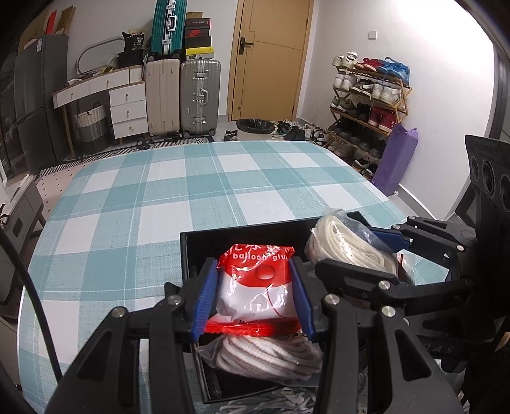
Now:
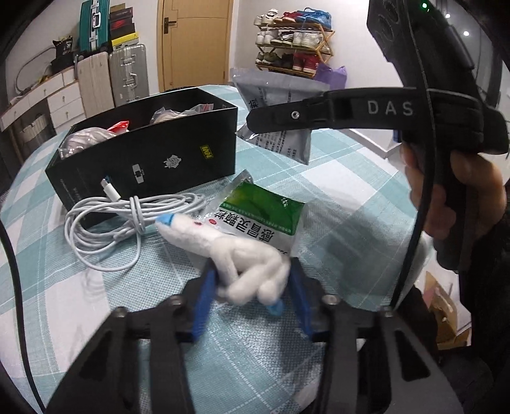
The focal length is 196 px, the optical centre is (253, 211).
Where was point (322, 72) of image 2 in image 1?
[398, 134]
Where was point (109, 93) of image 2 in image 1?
[176, 103]
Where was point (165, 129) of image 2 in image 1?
hidden
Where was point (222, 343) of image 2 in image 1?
out of view
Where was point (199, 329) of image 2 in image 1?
on the gripper
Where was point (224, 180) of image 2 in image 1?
hidden
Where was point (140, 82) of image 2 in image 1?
[210, 101]
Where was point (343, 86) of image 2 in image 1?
[413, 150]
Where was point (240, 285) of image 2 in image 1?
out of view
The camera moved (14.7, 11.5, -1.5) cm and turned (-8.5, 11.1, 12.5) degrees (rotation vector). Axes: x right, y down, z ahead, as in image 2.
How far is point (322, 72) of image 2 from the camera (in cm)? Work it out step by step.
In image 1: (398, 134)
Lens distortion: too large to triangulate
Depth by eye ≈ 102.0 cm
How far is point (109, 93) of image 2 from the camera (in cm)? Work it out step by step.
In image 1: (176, 103)
Lens distortion: too large to triangulate
Depth by eye ≈ 112.4 cm
